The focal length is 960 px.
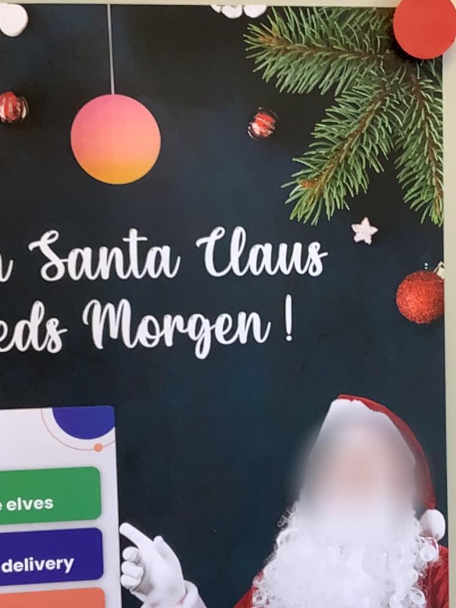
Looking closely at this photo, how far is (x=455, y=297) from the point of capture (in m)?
0.45

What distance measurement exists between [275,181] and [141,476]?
15cm

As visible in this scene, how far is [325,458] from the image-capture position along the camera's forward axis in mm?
448

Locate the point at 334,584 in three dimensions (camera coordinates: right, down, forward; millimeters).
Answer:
(50, 133, 452)

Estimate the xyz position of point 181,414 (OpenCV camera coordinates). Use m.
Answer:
(-0.02, 0.05, 0.44)

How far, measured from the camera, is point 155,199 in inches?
17.0

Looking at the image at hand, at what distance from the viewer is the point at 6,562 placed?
44cm

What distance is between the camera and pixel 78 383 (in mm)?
436

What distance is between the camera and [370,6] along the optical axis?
432 millimetres

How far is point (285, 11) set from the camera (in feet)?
1.42

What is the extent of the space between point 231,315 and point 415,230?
0.09 meters

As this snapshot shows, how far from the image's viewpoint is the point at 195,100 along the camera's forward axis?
431mm

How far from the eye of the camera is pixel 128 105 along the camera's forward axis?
0.43m

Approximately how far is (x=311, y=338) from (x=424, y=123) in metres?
0.11

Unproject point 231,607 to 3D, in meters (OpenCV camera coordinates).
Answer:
(0.00, 0.14, 0.45)
